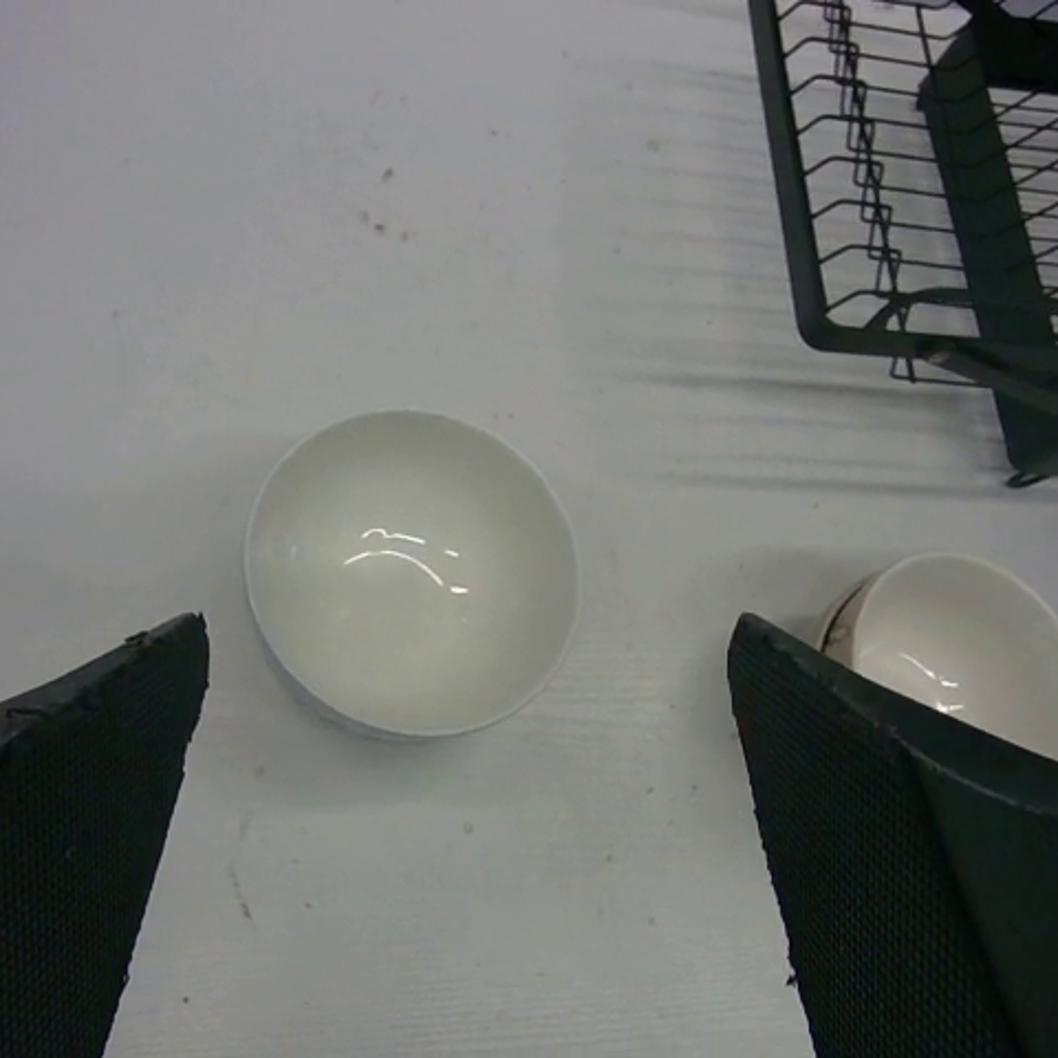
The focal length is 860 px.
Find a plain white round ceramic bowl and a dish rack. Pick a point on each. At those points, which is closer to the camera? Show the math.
Plain white round ceramic bowl: at (411, 549), depth ≈ 35.2 cm
Dish rack: at (979, 155), depth ≈ 48.6 cm
Depths: 35.2 < 48.6
Closer: plain white round ceramic bowl
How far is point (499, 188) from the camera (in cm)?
48.5
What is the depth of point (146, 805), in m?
0.12
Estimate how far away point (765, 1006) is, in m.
0.37
